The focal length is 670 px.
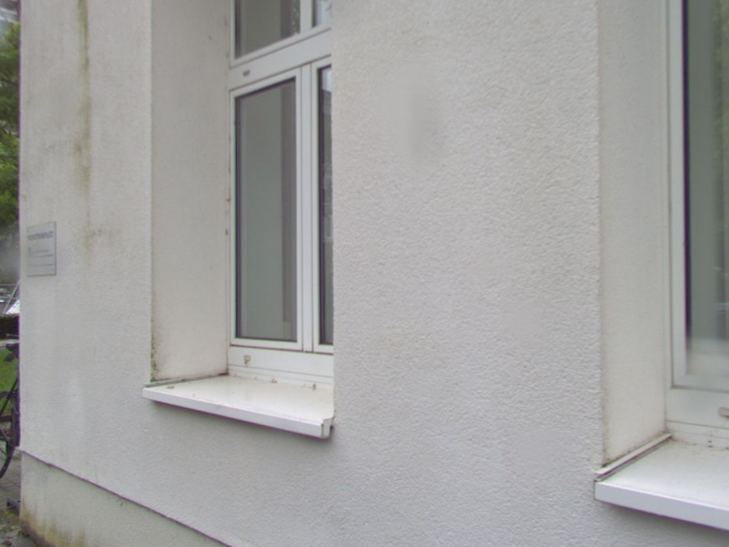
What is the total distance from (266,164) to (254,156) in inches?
4.3

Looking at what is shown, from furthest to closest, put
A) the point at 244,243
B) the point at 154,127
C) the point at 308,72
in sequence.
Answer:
the point at 244,243
the point at 154,127
the point at 308,72

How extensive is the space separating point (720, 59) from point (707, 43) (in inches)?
2.0

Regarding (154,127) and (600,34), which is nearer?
(600,34)

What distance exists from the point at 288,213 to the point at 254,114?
20.6 inches

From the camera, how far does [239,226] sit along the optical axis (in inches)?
123

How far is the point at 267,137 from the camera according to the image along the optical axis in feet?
11.2

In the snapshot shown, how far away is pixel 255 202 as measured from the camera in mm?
3208

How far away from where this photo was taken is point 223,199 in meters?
3.13

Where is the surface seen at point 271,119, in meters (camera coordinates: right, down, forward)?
(-0.49, -0.78, 3.51)

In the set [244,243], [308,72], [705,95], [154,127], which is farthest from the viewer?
[244,243]

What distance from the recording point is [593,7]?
155 centimetres

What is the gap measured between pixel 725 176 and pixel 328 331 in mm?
2177

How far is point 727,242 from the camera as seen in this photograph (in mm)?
1658

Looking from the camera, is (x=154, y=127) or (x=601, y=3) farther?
(x=154, y=127)

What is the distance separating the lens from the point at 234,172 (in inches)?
124

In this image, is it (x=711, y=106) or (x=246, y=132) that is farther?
(x=246, y=132)

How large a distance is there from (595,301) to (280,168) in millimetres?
2351

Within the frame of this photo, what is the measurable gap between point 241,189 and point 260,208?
0.13 metres

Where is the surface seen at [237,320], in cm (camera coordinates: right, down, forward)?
(-60, 21, 314)

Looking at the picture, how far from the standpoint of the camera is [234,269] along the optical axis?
3.15 metres

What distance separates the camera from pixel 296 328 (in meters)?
3.56

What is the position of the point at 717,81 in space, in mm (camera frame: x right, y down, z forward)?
(844, -448, 1622)
